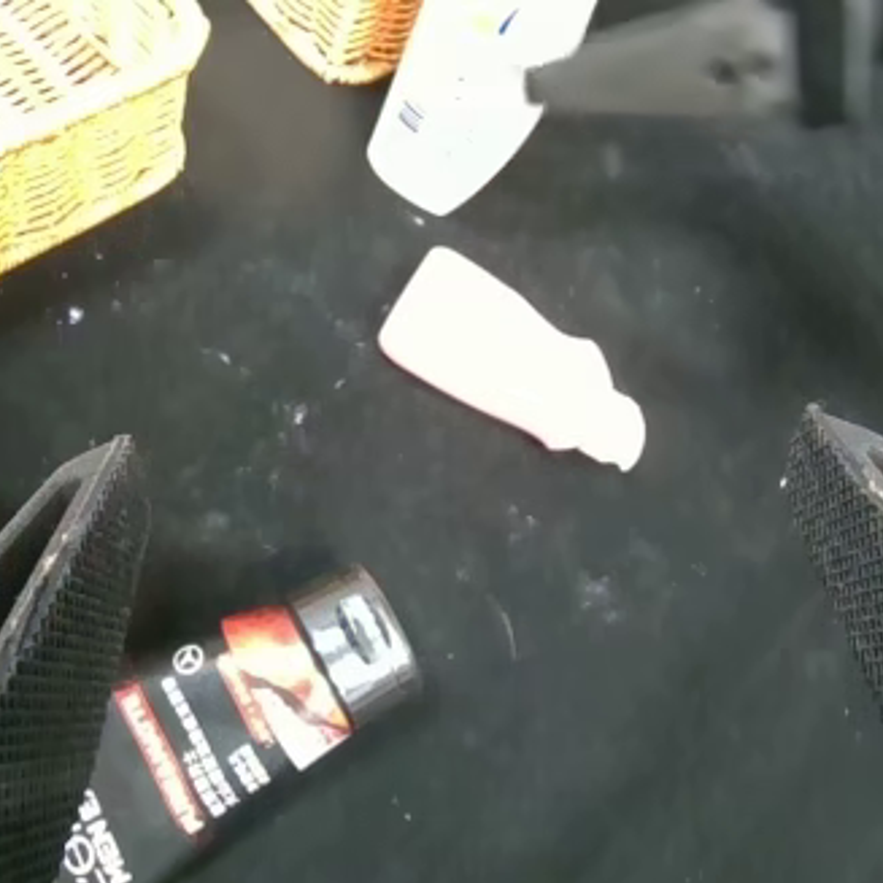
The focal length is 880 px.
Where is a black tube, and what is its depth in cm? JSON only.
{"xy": [230, 714], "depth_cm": 25.8}
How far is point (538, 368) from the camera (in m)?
0.356
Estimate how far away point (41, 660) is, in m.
0.089
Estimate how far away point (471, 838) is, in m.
0.298
